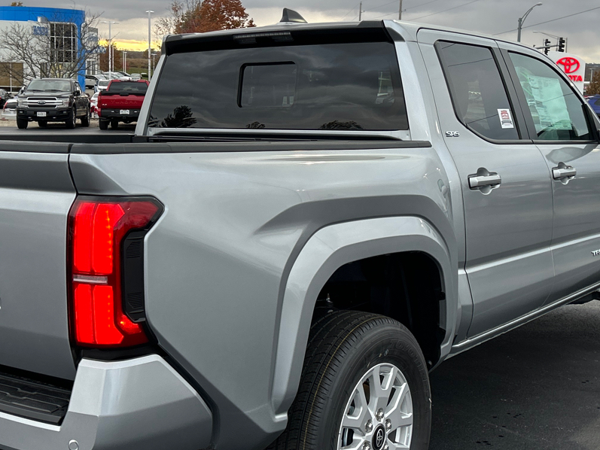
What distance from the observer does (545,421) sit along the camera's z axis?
4198 millimetres

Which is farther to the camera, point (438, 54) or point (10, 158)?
point (438, 54)

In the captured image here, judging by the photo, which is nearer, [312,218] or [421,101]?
[312,218]

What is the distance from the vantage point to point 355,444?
9.42 feet

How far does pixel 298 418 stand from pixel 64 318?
869mm

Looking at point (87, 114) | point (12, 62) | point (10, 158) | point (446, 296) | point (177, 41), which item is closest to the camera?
point (10, 158)

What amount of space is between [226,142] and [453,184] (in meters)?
1.27

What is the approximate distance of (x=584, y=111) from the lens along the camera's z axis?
481 cm

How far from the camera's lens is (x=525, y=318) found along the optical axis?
162 inches

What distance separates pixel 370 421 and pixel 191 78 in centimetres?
197

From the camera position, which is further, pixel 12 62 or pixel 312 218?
pixel 12 62

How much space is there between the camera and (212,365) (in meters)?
2.31

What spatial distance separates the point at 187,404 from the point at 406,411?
1113mm

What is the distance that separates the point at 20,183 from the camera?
7.15 feet

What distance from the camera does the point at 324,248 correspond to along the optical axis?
2.62 metres

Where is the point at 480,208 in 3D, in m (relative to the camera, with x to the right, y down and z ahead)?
(0.76, -0.07, 3.50)

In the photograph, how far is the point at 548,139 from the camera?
434 centimetres

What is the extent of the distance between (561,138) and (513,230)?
100cm

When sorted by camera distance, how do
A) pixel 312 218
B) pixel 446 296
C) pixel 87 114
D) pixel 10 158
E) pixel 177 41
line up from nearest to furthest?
pixel 10 158 → pixel 312 218 → pixel 446 296 → pixel 177 41 → pixel 87 114

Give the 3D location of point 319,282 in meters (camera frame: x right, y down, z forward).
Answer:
(0.06, 0.18, 2.56)

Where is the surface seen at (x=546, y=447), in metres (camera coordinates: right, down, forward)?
(1.13, 1.02, 3.88)

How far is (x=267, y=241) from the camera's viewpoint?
2.43 metres

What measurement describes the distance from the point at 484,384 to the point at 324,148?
2487 millimetres
